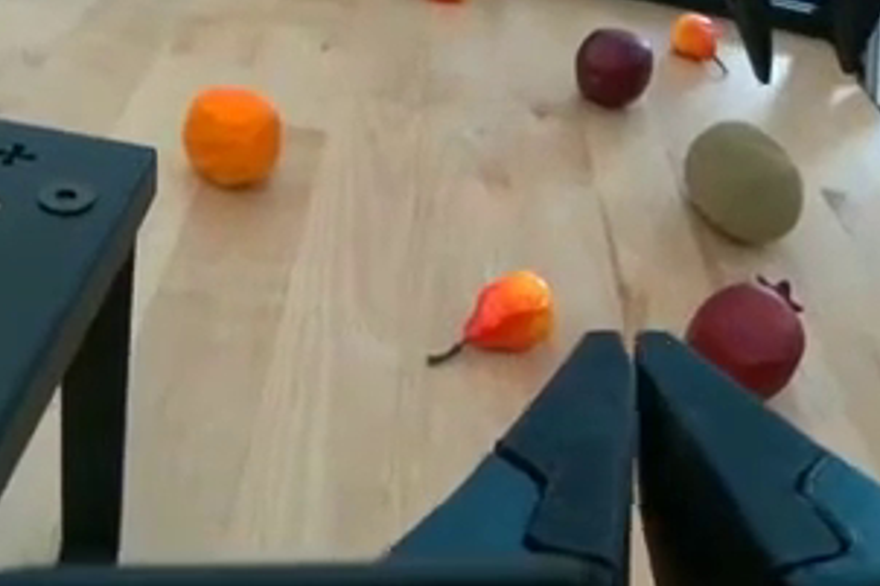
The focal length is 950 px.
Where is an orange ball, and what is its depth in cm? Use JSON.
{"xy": [228, 129], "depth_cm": 40.1}
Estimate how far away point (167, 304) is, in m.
0.348
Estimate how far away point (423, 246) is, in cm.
41.5
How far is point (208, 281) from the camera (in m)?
0.364
